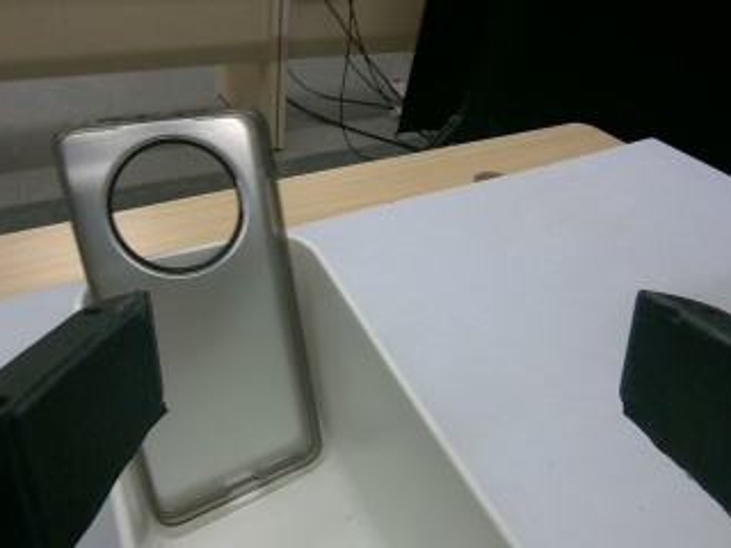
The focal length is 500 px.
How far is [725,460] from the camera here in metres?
0.074

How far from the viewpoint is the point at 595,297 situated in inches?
14.83

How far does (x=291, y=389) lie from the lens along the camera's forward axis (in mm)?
225

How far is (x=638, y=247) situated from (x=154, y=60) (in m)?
1.461

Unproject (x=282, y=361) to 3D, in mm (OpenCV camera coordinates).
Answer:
(-37, 39, 221)

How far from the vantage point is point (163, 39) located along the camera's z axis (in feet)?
4.645

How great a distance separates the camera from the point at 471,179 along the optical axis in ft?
1.713

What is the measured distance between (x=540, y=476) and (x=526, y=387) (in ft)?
0.187

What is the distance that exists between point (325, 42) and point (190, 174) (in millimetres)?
626

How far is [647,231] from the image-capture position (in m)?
0.452

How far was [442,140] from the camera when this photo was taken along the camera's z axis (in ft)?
5.110

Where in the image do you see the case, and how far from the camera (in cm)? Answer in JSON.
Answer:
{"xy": [211, 343], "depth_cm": 20.2}

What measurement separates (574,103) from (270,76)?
947 millimetres

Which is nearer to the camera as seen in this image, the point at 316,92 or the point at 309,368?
the point at 309,368

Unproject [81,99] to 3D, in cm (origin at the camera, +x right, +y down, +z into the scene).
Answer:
(-116.5, -71.6, 198.4)

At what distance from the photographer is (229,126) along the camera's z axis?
195 mm

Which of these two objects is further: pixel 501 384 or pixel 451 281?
pixel 451 281

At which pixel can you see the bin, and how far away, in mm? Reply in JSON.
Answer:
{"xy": [405, 455], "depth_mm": 177}

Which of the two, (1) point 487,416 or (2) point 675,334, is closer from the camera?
(2) point 675,334
